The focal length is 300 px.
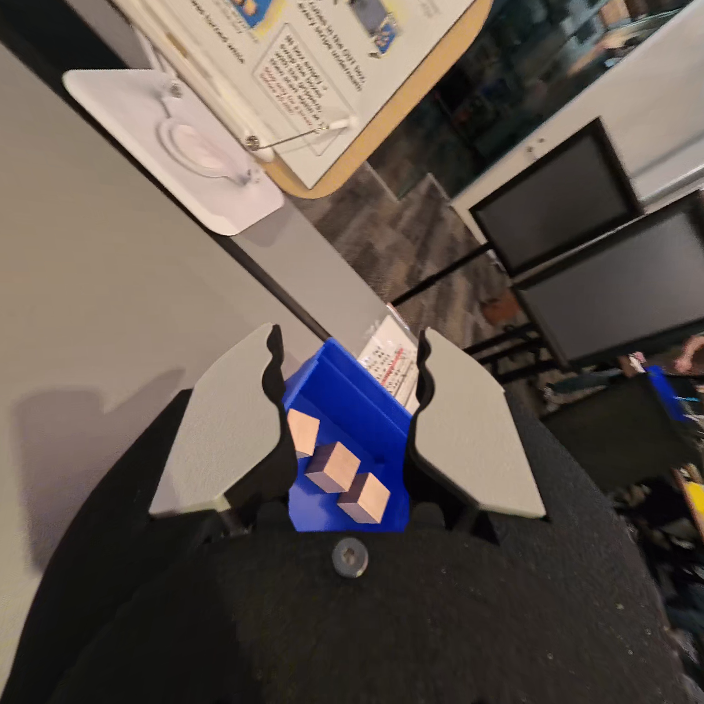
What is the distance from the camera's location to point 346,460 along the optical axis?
0.33m

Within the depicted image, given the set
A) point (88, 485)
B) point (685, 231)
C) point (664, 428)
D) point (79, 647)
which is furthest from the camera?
point (664, 428)

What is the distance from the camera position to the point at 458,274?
2898 mm

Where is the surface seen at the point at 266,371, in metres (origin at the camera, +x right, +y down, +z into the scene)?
(-0.028, 0.006, 0.096)

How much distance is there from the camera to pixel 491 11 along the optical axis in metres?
4.12

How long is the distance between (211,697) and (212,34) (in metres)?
0.38

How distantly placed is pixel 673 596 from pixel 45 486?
205.28 inches

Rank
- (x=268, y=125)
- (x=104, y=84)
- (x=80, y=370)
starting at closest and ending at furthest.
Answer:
(x=80, y=370), (x=268, y=125), (x=104, y=84)

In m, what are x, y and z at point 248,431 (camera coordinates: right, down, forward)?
(-0.026, 0.020, 0.075)

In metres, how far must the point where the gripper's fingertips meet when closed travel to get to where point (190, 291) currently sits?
0.26

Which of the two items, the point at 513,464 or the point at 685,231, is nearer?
the point at 513,464

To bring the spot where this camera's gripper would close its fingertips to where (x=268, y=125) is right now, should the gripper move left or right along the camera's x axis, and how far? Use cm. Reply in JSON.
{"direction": "left", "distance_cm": 7.6}

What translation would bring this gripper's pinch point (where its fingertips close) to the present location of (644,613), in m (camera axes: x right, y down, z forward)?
(0.046, 0.051, -0.096)

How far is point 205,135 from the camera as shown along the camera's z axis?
409 millimetres

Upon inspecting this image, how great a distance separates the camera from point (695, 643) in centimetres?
75.0

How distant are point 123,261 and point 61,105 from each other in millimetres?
183

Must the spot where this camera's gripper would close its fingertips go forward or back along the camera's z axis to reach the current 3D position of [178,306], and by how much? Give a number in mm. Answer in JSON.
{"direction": "forward", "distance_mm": 169}

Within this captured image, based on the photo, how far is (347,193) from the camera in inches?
81.43

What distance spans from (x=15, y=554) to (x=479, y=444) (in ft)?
0.96

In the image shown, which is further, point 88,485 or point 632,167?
point 632,167

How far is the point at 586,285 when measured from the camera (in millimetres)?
609

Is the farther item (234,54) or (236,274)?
(236,274)

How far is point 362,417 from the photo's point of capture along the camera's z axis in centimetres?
36.2

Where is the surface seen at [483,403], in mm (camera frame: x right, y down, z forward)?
(38, 15, 85)

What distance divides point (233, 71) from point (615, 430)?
1.16 meters

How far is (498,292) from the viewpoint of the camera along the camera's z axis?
3.52m

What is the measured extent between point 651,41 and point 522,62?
2476 millimetres
